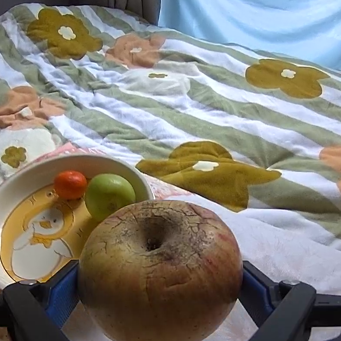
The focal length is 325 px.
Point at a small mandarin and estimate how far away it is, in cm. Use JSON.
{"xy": [71, 184], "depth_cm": 36.8}
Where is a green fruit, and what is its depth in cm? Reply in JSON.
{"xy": [110, 196], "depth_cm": 32.8}
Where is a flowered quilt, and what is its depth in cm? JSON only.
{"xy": [240, 118], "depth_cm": 84.6}
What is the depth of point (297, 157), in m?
0.721
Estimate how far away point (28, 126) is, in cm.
88.1
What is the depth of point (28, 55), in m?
1.097
